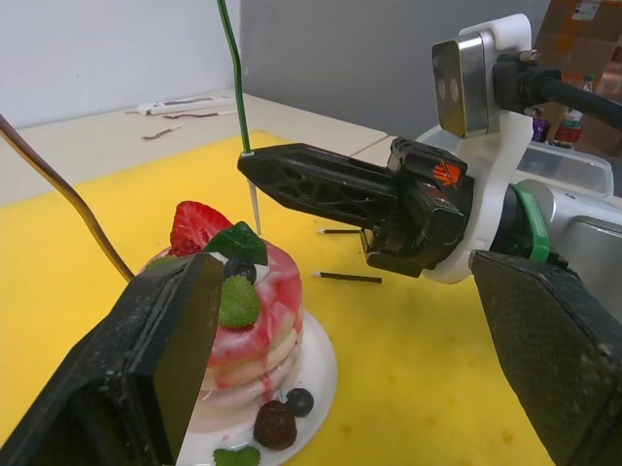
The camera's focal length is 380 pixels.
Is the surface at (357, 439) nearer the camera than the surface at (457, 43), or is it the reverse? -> It looks like the surface at (457, 43) is nearer.
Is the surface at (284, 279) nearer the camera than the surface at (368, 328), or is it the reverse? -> It looks like the surface at (284, 279) is nearer.
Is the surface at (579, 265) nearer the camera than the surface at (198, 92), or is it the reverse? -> It looks like the surface at (579, 265) is nearer.
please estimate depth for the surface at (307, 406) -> Approximately 18.0 cm.
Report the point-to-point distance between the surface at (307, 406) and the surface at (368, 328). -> Around 8.0 cm.
